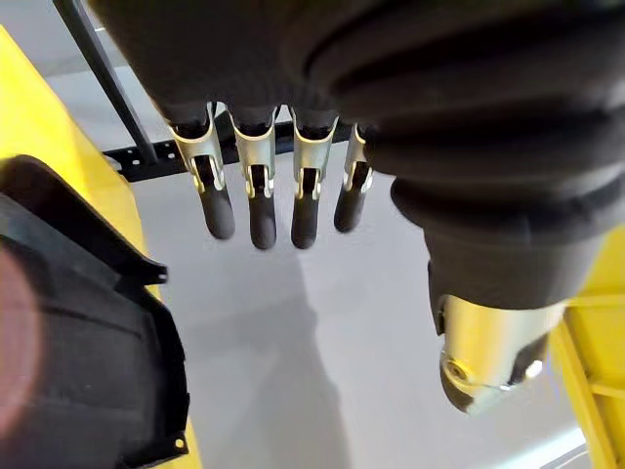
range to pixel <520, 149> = 5.5 cm
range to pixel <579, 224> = 6.5 cm
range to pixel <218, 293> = 68.7 cm
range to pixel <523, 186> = 6.5 cm
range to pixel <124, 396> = 22.1 cm
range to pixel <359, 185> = 17.3 cm
